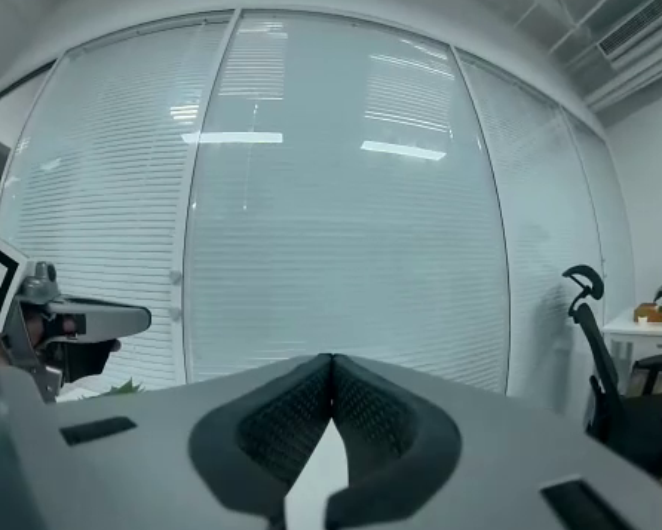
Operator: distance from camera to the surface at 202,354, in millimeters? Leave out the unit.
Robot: 543
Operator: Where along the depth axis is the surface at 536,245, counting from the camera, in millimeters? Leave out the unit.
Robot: 739
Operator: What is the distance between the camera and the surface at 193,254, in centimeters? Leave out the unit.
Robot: 55.3
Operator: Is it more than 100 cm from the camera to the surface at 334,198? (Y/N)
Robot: N
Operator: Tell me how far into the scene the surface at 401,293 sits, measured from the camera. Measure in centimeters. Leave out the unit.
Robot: 63.3
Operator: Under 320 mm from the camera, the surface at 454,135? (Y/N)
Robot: N
